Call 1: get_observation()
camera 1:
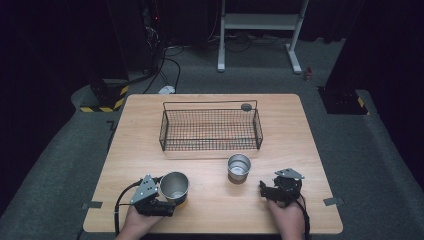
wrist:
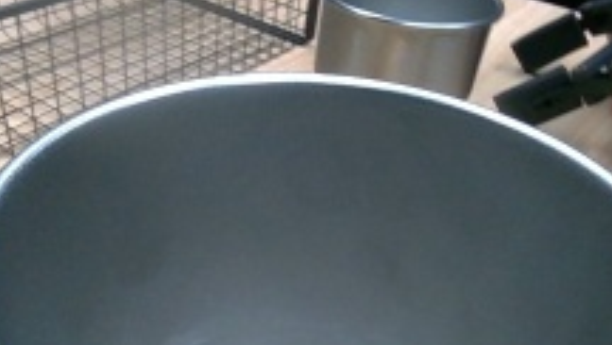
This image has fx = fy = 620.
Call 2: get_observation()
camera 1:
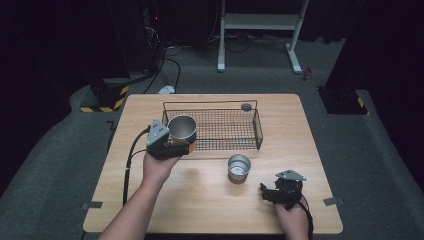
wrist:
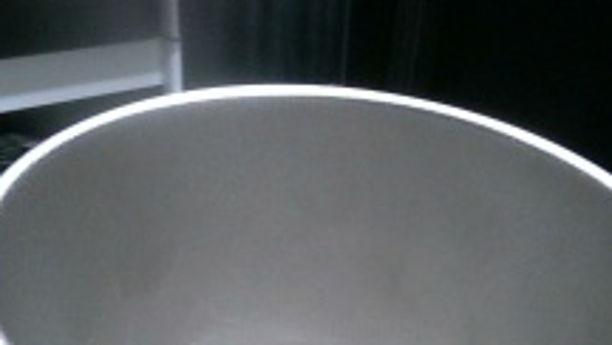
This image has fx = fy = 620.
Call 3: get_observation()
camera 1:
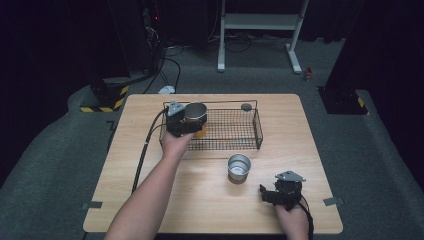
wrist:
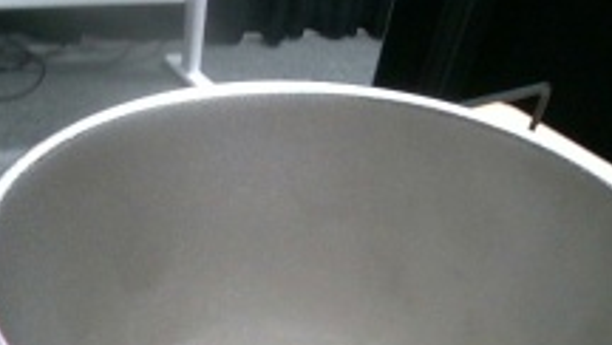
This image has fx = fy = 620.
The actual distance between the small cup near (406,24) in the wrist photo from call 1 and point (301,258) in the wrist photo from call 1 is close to 149 millimeters.
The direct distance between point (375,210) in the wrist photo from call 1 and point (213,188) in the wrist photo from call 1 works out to 29 millimeters.
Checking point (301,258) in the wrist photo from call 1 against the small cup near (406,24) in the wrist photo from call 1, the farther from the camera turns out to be the small cup near (406,24) in the wrist photo from call 1.
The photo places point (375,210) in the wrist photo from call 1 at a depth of 112 millimeters.
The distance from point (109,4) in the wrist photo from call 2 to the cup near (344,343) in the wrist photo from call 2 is 2042 millimeters.
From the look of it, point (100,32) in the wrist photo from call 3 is 2027 millimeters from the camera.
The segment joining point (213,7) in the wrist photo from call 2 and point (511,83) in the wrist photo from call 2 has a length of 1210 millimeters.
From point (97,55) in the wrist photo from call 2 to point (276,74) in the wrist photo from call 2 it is 775 millimeters.
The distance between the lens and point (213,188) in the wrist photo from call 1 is 106 millimeters.
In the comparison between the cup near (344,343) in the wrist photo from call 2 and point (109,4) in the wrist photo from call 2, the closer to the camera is the cup near (344,343) in the wrist photo from call 2.
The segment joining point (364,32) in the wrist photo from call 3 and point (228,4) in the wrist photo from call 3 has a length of 591 millimeters.
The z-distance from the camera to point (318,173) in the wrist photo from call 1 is 111 millimeters.
